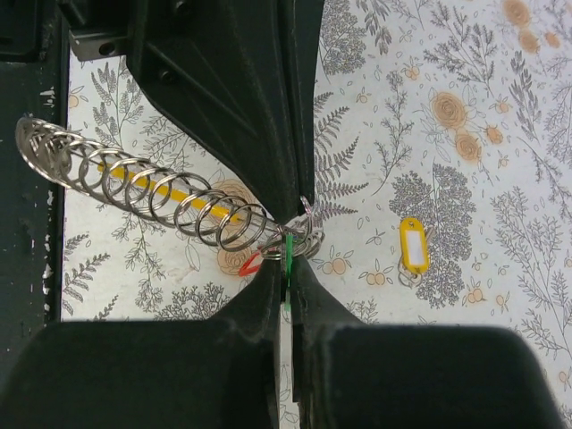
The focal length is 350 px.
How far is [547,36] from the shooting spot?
405 millimetres

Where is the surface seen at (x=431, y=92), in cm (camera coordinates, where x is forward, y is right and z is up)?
(34.1, 13.9, 12.4)

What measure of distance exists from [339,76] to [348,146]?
0.225 ft

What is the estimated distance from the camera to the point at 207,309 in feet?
0.805

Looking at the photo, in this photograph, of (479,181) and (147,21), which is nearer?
(147,21)

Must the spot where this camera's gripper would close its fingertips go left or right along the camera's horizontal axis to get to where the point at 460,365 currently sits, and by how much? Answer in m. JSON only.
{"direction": "right", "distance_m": 0.016}

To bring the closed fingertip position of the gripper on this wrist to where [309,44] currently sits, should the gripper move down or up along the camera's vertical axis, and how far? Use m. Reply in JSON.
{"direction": "up", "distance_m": 0.076}

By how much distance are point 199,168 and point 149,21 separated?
0.160 metres

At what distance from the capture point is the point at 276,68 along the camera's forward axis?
0.107m

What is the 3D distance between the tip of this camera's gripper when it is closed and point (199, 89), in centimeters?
7.6

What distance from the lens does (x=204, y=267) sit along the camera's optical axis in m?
0.251

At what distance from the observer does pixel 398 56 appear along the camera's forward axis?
1.119ft

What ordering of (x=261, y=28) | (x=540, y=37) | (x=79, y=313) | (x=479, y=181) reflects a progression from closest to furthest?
(x=261, y=28) < (x=79, y=313) < (x=479, y=181) < (x=540, y=37)

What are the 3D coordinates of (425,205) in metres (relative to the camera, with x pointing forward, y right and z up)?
(0.311, 0.122, 0.012)

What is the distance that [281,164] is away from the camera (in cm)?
12.1

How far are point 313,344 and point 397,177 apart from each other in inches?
11.38

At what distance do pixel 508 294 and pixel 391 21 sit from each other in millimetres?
285

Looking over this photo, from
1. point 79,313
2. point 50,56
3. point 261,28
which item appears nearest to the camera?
point 261,28

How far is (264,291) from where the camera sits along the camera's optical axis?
9.9 centimetres

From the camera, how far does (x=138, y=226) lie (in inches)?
9.68

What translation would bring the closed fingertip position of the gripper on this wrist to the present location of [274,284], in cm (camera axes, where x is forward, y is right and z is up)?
(-4.4, -0.4, -0.1)

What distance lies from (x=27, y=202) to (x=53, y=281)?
5.7 cm

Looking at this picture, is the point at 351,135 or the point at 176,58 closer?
the point at 176,58

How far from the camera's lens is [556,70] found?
15.59 inches

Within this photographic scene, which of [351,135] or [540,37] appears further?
[540,37]

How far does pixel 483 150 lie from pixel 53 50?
380mm

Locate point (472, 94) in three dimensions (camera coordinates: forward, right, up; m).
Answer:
(0.355, 0.188, 0.127)
